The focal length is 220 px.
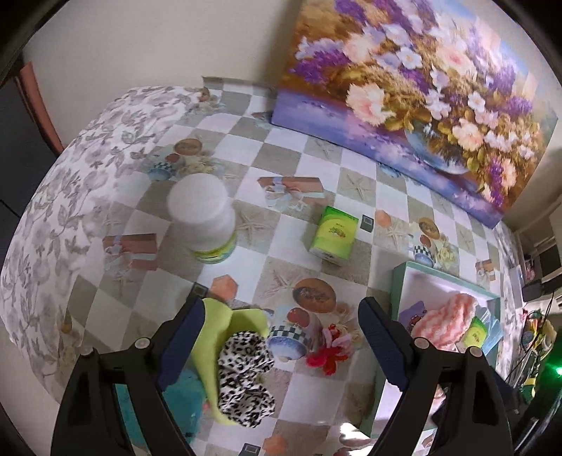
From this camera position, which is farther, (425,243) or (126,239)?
(425,243)

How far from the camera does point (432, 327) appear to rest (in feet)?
0.648

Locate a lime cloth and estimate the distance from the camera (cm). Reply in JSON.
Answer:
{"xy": [218, 337], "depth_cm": 18.2}

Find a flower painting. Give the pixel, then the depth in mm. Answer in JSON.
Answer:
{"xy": [422, 91], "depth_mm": 236}

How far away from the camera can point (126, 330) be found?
197 mm

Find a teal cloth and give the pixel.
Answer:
(183, 396)

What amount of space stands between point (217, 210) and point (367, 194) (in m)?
0.255

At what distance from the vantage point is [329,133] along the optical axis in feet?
1.141

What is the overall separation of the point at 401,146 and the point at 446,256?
0.705 feet

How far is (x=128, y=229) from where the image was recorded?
0.812 feet

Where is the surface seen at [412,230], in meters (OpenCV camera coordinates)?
(0.220, -0.017, 0.309)

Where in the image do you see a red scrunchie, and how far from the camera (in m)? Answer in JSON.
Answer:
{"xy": [328, 356], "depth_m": 0.204}

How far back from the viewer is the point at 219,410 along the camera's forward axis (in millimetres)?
147

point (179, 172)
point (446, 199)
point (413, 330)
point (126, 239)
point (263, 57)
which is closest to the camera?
point (413, 330)

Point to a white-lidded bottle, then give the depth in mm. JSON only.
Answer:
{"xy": [204, 218], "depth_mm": 157}

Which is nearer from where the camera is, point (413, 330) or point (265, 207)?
point (413, 330)

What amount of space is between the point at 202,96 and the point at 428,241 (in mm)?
539

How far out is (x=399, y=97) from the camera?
260 millimetres

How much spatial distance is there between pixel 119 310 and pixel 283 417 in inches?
9.25

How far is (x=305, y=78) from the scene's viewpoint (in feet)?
0.929

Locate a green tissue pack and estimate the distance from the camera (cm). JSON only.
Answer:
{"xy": [335, 235], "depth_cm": 25.8}

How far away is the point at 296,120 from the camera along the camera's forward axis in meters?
0.345

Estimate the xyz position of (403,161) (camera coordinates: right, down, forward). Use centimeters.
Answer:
(23.5, -15.2, 34.2)
